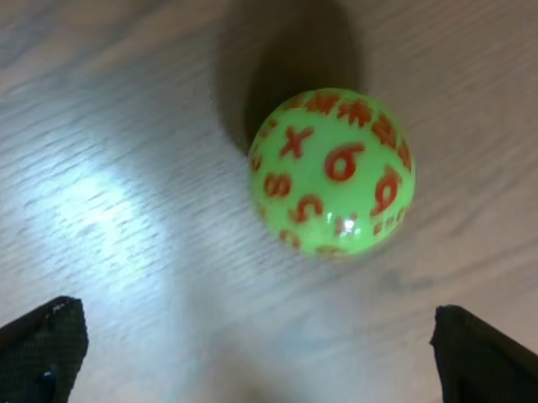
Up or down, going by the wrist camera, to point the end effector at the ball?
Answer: Nudge it up.
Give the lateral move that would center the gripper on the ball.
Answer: 2.5 cm to the right, roughly.
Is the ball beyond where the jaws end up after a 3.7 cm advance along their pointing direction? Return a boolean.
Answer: True
